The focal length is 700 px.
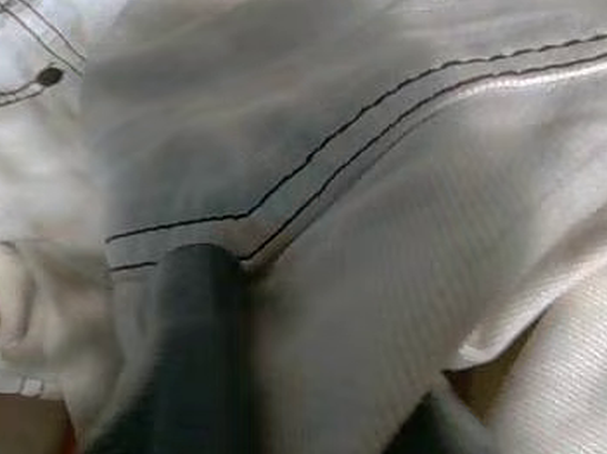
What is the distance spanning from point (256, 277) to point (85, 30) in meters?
0.125

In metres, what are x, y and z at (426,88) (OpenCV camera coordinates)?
(0.016, -0.018, 0.096)

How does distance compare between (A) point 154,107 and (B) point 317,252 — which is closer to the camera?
(B) point 317,252

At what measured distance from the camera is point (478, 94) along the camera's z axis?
0.302ft

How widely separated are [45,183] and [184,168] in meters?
0.074

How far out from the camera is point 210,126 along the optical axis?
11.5cm

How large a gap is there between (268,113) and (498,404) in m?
0.055

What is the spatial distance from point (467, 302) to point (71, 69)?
5.78 inches

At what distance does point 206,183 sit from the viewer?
0.349ft

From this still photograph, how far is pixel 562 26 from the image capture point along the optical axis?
0.346 feet

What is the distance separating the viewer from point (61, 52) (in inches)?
7.33

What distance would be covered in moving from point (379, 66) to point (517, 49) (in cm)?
1.9

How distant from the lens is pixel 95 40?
18.4 cm

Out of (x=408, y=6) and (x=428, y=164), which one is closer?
(x=428, y=164)

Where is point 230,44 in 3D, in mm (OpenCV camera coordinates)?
(-15, -36, 138)

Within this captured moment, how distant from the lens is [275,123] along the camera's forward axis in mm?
108

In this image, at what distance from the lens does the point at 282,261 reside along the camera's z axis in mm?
91

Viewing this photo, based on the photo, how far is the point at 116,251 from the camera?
0.115 metres

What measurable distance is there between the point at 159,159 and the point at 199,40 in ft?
0.129

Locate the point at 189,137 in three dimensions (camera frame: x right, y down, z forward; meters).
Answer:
(-0.019, -0.015, 0.116)
